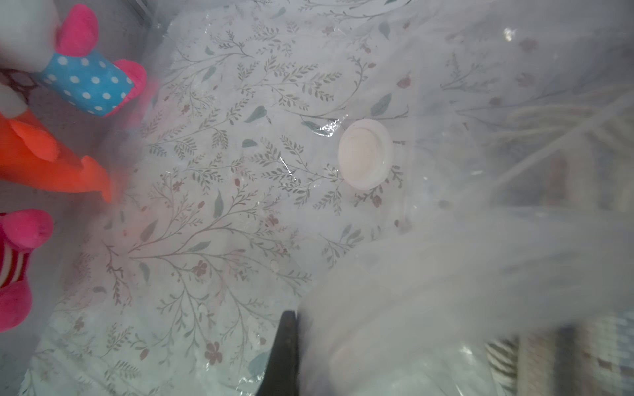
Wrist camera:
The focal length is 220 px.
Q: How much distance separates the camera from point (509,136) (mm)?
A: approximately 188mm
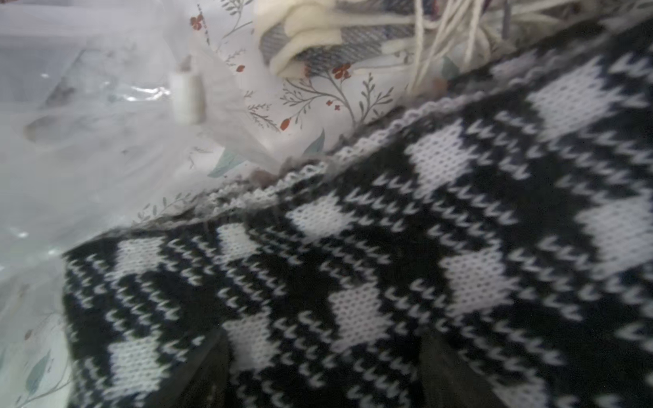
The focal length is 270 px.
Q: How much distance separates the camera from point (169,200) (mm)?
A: approximately 196mm
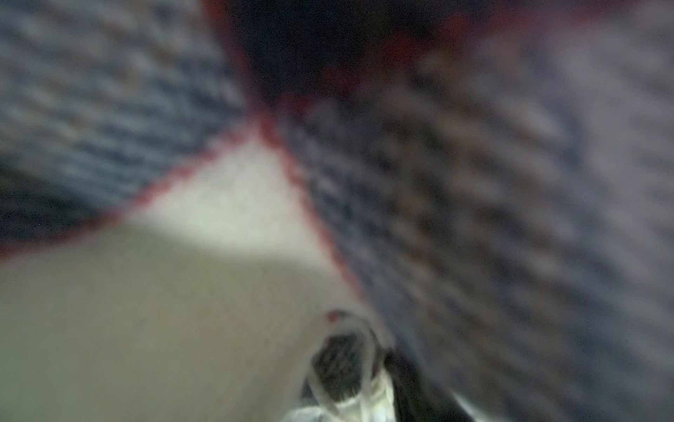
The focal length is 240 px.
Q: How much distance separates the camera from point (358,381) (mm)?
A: approximately 68mm
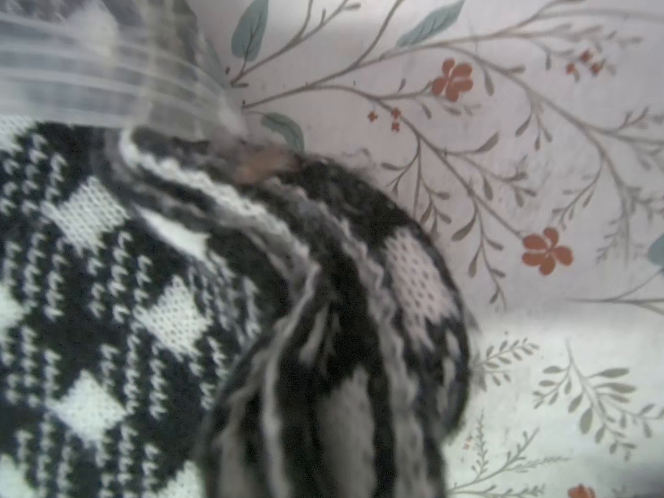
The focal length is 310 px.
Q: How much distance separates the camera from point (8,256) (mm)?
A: approximately 126mm
